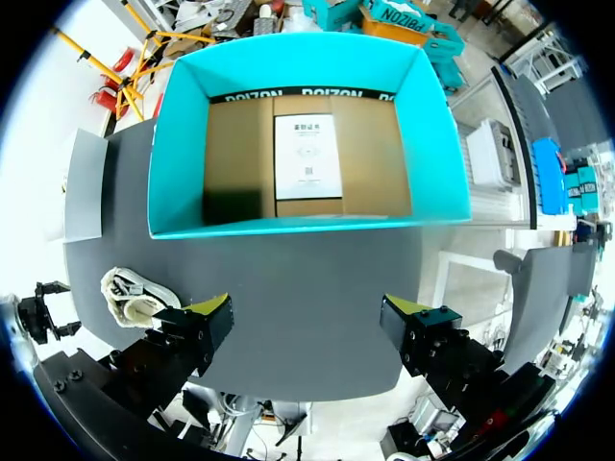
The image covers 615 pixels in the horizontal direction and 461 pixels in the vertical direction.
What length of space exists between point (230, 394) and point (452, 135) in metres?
0.687

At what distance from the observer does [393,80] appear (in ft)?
0.907

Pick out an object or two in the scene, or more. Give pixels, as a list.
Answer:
- teal shoebox (308, 225)
- sneaker (135, 292)

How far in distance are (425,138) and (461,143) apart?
1.265 m

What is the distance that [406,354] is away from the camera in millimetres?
74

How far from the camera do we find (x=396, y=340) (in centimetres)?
8.6

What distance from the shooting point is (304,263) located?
349mm

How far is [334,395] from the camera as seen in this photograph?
35.6cm

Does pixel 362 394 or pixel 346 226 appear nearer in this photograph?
pixel 346 226

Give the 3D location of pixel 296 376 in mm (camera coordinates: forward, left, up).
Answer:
(352, 27, -317)

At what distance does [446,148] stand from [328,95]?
24.5cm

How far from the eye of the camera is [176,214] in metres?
0.252

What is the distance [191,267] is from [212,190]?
155 mm

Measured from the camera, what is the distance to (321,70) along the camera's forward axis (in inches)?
10.61

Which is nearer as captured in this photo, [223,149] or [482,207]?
[223,149]

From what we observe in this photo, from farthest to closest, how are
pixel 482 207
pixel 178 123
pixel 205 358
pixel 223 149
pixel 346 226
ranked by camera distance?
1. pixel 482 207
2. pixel 223 149
3. pixel 178 123
4. pixel 346 226
5. pixel 205 358

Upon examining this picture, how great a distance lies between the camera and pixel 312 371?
353 millimetres

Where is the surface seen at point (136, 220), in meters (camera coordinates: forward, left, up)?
(0.344, 0.397, 0.019)
